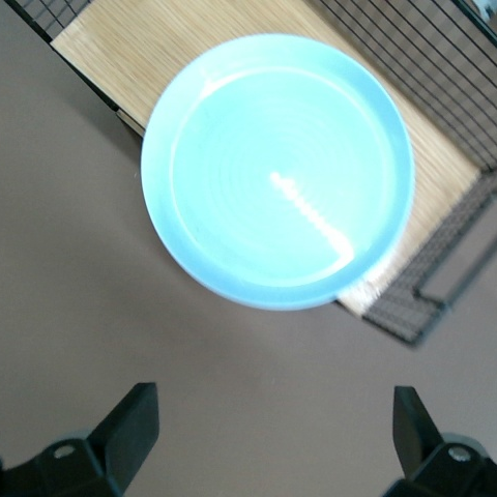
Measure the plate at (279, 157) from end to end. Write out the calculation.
Real size ≈ 18.2 cm
Endpoints: (179, 74), (372, 266)
Size in the image = √((372 - 179)² + (266 - 74)²) = 272 px
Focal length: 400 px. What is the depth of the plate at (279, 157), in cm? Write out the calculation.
Depth = focal length × real size / size in the image = 400 × 18.2 / 272 = 26.8 cm
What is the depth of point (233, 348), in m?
0.440
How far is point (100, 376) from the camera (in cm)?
42.0
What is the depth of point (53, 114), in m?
0.413
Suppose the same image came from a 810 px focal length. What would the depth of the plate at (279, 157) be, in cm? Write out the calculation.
Depth = focal length × real size / size in the image = 810 × 18.2 / 272 = 54.2 cm
